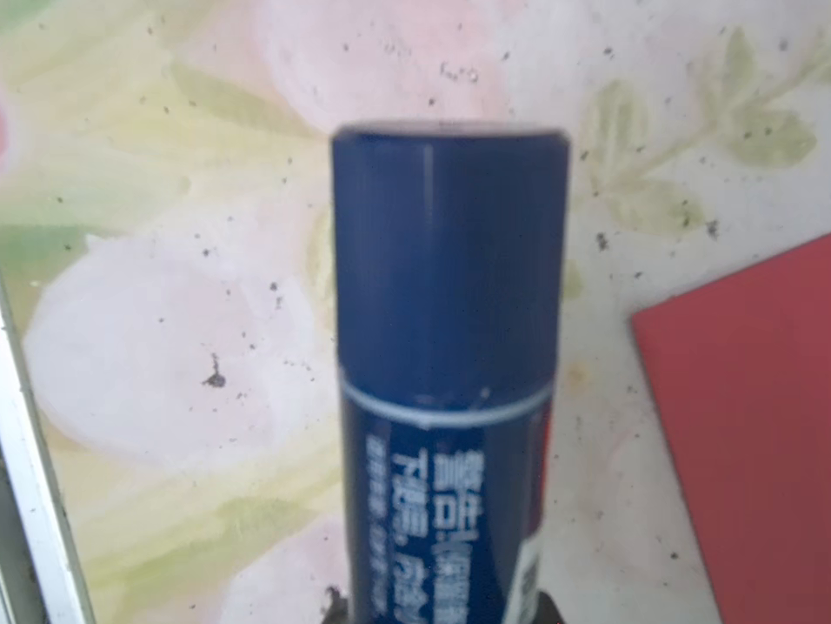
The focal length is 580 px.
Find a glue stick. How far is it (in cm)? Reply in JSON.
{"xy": [476, 397], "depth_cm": 5.8}
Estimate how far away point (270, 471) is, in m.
0.150
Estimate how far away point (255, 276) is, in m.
0.145
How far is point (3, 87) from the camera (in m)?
0.138
